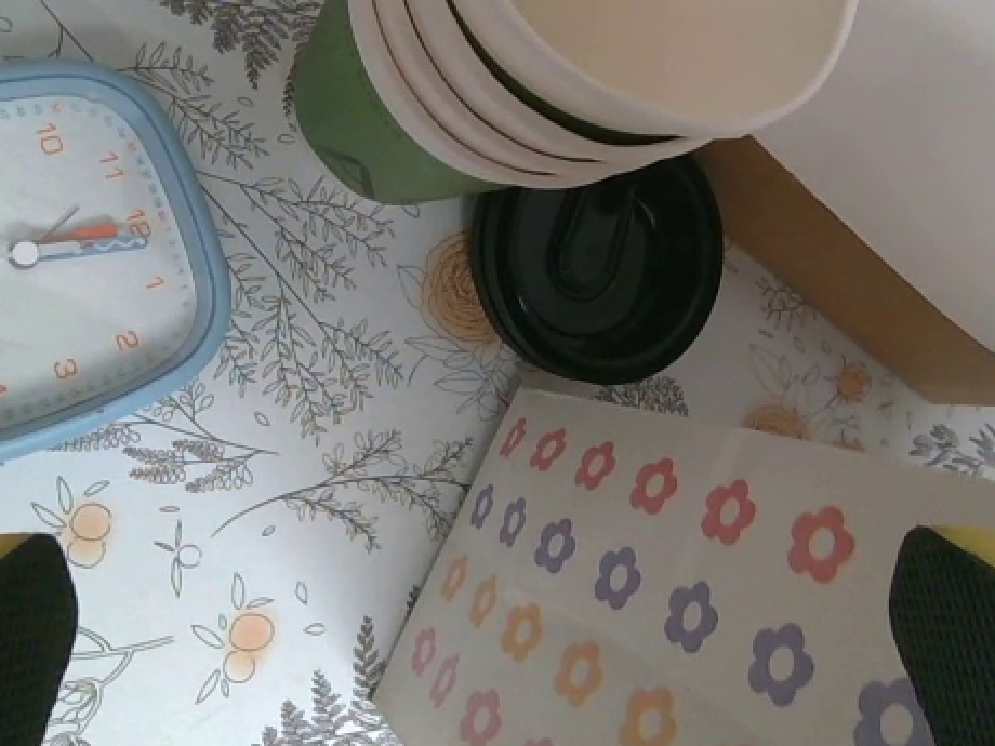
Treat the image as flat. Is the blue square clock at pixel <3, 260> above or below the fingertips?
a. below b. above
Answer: b. above
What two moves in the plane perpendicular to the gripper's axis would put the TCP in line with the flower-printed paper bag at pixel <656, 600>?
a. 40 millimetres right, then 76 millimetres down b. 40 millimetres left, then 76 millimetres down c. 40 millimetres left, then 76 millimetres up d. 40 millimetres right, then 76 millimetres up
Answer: a. 40 millimetres right, then 76 millimetres down
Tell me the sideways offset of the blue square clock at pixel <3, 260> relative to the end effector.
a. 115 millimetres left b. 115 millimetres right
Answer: a. 115 millimetres left
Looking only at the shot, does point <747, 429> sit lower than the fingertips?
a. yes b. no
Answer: b. no
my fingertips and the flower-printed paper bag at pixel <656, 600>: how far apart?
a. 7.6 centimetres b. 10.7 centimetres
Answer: b. 10.7 centimetres
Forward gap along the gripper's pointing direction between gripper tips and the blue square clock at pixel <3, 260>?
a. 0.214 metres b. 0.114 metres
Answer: b. 0.114 metres
